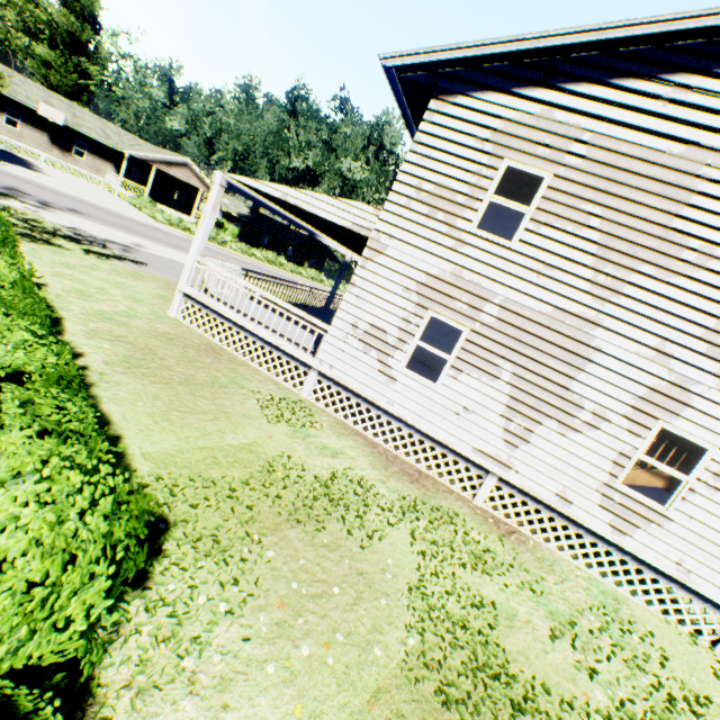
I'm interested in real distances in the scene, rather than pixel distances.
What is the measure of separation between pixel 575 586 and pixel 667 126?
29.0 feet

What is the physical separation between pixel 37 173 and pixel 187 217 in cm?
1447

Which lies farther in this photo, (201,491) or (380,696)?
(201,491)

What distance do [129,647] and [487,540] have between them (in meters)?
6.10

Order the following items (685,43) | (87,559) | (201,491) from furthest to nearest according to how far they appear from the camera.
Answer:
(685,43)
(201,491)
(87,559)

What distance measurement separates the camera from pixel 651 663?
5.79 m

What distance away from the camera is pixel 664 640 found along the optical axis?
6.54 metres

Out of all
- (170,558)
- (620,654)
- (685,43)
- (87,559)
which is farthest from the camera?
(685,43)

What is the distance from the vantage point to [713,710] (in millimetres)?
5406

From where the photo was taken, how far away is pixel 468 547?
6543 mm

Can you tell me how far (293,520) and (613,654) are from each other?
5.36 metres

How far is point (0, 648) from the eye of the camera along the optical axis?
1711 millimetres

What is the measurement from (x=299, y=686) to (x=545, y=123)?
9822 mm

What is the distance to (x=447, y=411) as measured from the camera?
27.5 feet

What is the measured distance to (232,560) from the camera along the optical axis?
164 inches

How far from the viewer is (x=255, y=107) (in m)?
71.7

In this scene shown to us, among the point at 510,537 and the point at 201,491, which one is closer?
the point at 201,491

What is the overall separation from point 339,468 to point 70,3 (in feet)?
199

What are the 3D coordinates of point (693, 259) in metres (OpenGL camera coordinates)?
(6.19, 1.87, -6.68)

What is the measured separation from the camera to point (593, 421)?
7.39 m

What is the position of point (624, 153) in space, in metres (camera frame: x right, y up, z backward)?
(5.10, 3.98, -6.93)

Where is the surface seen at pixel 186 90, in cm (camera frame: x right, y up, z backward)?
(-3805, 5899, -7881)
